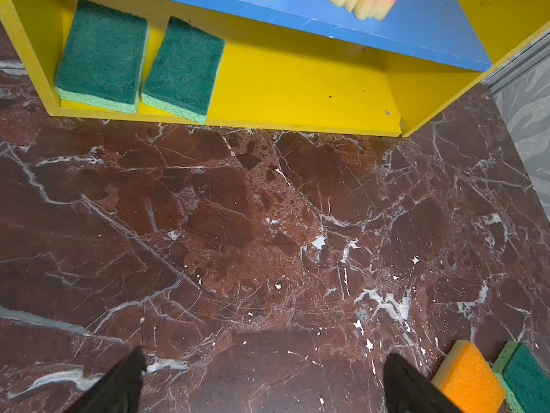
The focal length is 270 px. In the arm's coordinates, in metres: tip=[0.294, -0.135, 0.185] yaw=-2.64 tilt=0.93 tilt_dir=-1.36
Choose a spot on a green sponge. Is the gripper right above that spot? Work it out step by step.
Green sponge: pixel (98, 76)
Spot straight below the gripper: (191, 354)
Error right in the image ≈ -0.120 m
Error up in the image ≈ 0.239 m
Image right, in the arm's axes = (cos(yaw), sin(yaw)) = (cos(-2.64), sin(-2.64)) = (-0.877, -0.481)
Image up, in the arm's axes = (-sin(yaw), cos(yaw)) = (0.481, -0.877)
Move = error right × image right + error up × image up = -0.120 × (-0.877, -0.481) + 0.239 × (0.481, -0.877) = (0.220, -0.152) m
New position = tip + move = (0.294, -0.135) + (0.220, -0.152) = (0.514, -0.287) m
Distance to move = √(0.220² + (-0.152)²) = 0.267 m
Lined up (within 0.02 m)? 0.267 ≥ 0.02, so no
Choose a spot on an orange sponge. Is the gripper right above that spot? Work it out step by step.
Orange sponge: pixel (466, 379)
Spot straight below the gripper: (191, 354)
Error right in the image ≈ 0.321 m
Error up in the image ≈ -0.032 m
Image right, in the arm's axes = (cos(yaw), sin(yaw)) = (cos(-2.64), sin(-2.64)) = (-0.877, -0.481)
Image up, in the arm's axes = (-sin(yaw), cos(yaw)) = (0.481, -0.877)
Move = error right × image right + error up × image up = 0.321 × (-0.877, -0.481) + (-0.032) × (0.481, -0.877) = (-0.297, -0.126) m
New position = tip + move = (0.294, -0.135) + (-0.297, -0.126) = (-0.003, -0.261) m
Distance to move = √((-0.297)² + (-0.126)²) = 0.323 m
Lined up (within 0.02 m)? 0.323 ≥ 0.02, so no
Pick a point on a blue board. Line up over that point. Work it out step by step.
Blue board: pixel (426, 28)
Spot straight below the gripper: (191, 354)
Error right in the image ≈ 0.212 m
Error up in the image ≈ 0.315 m
Image right, in the arm's axes = (cos(yaw), sin(yaw)) = (cos(-2.64), sin(-2.64)) = (-0.877, -0.481)
Image up, in the arm's axes = (-sin(yaw), cos(yaw)) = (0.481, -0.877)
Move = error right × image right + error up × image up = 0.212 × (-0.877, -0.481) + 0.315 × (0.481, -0.877) = (-0.034, -0.378) m
New position = tip + move = (0.294, -0.135) + (-0.034, -0.378) = (0.260, -0.513) m
Distance to move = √((-0.034)² + (-0.378)²) = 0.380 m
Lined up before moving (within 0.02 m)? 0.380 ≥ 0.02, so no
